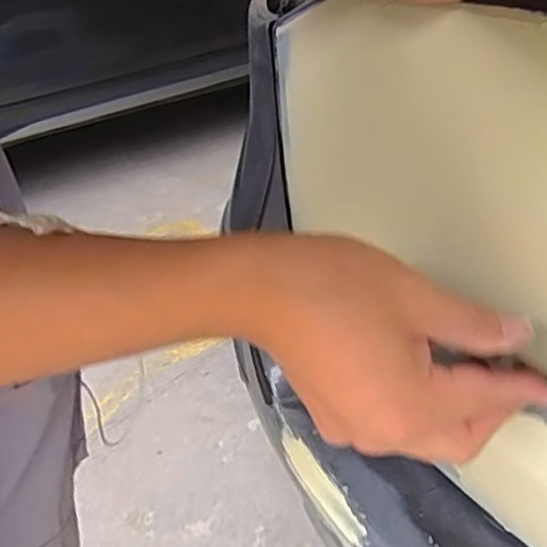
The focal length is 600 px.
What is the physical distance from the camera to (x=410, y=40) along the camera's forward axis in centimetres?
29.7

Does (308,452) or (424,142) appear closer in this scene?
(424,142)

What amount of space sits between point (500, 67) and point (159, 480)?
1.111 meters

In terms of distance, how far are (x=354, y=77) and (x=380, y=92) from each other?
1.32 inches

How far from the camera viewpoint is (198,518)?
1163mm

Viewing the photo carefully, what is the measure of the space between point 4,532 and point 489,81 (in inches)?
20.69

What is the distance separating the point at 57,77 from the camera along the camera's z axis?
8.474 ft

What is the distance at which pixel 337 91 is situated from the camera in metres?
0.385

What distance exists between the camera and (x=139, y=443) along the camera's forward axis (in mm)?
1297

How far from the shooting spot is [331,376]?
25.2cm

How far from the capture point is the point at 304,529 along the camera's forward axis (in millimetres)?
1113

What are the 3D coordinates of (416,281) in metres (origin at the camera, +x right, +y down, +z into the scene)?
(0.063, 0.002, 0.255)

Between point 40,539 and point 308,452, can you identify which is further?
point 40,539

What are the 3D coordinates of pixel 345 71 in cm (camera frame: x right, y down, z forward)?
(4.7, -13.0, 36.5)

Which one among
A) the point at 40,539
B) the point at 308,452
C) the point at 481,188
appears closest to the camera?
the point at 481,188

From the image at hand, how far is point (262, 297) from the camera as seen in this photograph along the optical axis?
0.252 m

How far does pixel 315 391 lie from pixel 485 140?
14.2cm

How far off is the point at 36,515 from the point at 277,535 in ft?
1.974

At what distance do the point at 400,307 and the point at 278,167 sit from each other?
276mm

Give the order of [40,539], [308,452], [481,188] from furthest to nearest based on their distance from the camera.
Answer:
[40,539]
[308,452]
[481,188]

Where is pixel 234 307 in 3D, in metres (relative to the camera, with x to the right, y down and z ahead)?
(-0.013, 0.011, 0.252)

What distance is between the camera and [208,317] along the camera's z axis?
0.253 metres
